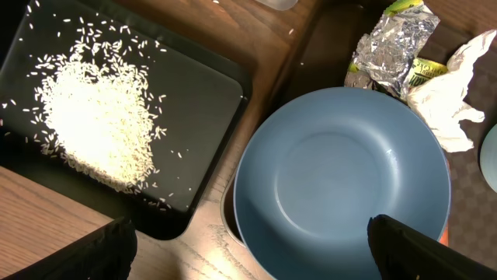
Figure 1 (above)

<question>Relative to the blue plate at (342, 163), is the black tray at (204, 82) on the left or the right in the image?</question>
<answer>left</answer>
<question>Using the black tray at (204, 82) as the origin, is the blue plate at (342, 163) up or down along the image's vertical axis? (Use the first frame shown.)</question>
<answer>down</answer>
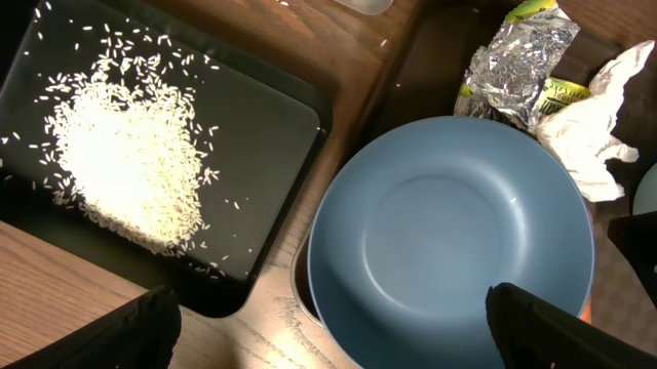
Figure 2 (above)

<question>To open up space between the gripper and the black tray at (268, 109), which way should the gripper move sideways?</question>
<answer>right</answer>
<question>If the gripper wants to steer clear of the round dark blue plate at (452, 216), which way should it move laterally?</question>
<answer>left</answer>
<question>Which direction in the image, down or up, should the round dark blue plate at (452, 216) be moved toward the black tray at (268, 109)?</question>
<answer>up</answer>
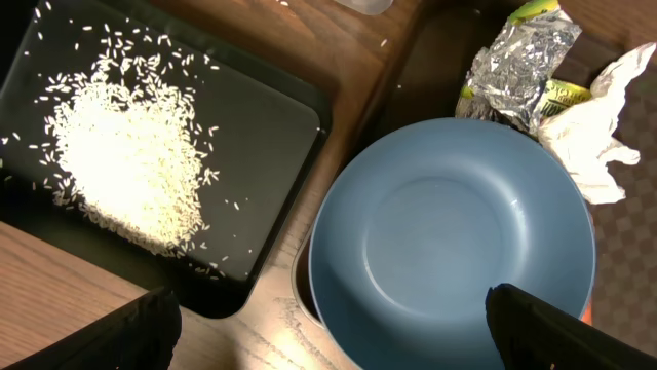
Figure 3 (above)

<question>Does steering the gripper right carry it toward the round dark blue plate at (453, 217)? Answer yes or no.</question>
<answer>yes</answer>
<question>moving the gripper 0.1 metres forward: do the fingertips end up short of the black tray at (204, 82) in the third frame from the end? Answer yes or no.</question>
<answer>yes</answer>
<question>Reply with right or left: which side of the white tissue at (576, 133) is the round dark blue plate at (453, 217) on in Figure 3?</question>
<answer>left</answer>
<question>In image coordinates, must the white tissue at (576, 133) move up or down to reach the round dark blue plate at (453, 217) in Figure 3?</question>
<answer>down</answer>
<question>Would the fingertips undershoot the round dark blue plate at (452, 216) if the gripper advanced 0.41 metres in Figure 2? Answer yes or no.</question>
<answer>no</answer>
